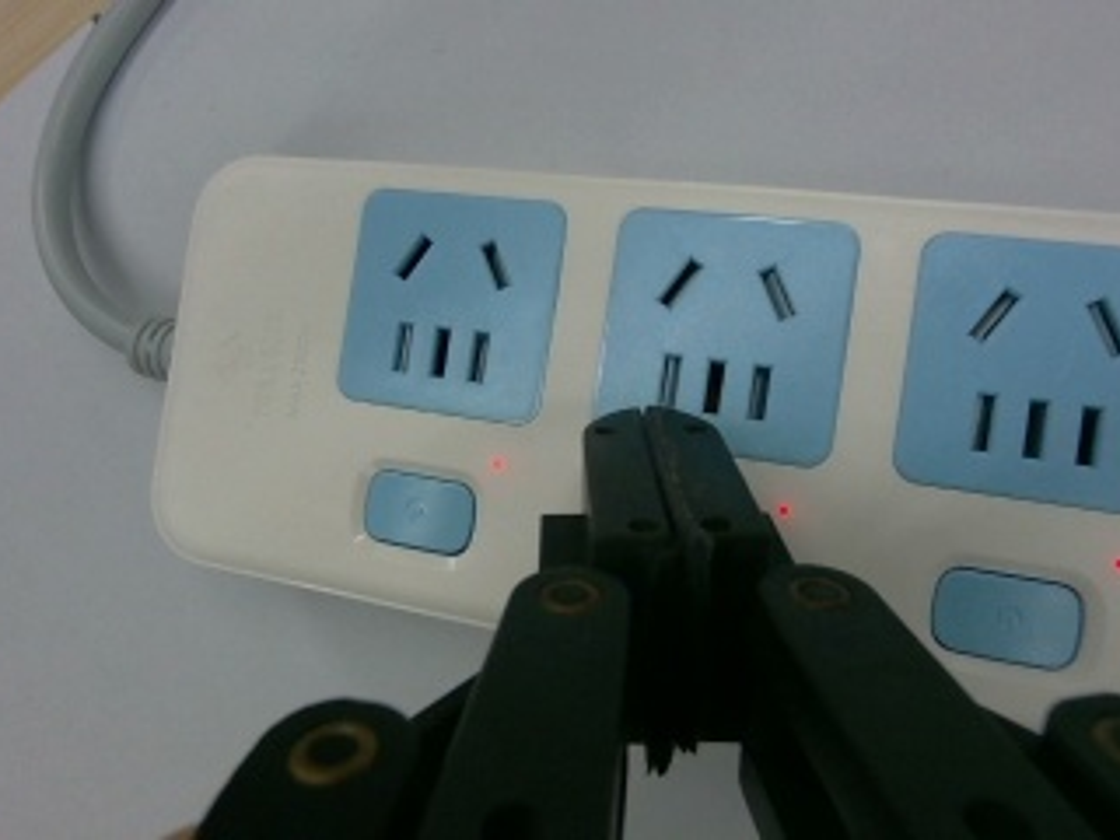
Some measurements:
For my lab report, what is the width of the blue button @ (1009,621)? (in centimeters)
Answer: 1.1 centimeters.
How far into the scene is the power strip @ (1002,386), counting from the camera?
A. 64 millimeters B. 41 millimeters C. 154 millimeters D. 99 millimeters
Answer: D.
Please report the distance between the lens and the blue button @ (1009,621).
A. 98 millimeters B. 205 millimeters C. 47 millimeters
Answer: A.
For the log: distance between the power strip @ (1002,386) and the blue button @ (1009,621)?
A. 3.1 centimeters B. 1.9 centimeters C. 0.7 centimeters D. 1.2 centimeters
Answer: A.
